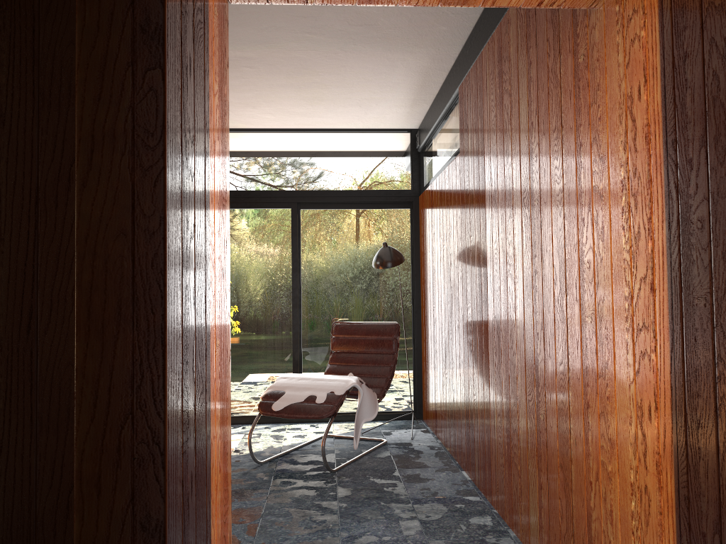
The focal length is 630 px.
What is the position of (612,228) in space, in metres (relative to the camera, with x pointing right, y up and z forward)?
(0.73, 0.13, 1.84)

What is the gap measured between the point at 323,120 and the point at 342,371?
2105 mm

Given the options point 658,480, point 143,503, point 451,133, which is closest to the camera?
point 143,503

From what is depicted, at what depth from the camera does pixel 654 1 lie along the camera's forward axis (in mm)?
1599

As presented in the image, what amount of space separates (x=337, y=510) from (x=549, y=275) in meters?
1.68

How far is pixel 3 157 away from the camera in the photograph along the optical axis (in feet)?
5.40

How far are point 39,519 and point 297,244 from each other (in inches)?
158

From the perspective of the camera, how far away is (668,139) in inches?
60.6

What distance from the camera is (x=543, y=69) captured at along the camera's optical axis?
2.40 metres

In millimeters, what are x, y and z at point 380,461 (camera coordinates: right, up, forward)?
(114, -1246, 4131)

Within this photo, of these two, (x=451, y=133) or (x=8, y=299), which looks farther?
(x=451, y=133)

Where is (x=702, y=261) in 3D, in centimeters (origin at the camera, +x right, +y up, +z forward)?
(76, 2, 141)

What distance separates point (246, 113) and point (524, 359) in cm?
334

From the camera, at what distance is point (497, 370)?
3102 mm

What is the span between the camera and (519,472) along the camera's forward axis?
9.08ft

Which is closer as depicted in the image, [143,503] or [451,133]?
[143,503]

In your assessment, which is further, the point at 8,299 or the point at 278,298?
the point at 278,298

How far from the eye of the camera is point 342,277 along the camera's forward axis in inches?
219

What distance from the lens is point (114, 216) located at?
3.52 feet

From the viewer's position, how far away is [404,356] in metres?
5.58

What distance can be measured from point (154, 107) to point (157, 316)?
0.36m

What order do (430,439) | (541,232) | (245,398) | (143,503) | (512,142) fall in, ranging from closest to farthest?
(143,503) → (541,232) → (512,142) → (430,439) → (245,398)

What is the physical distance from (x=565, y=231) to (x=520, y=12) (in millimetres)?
1078
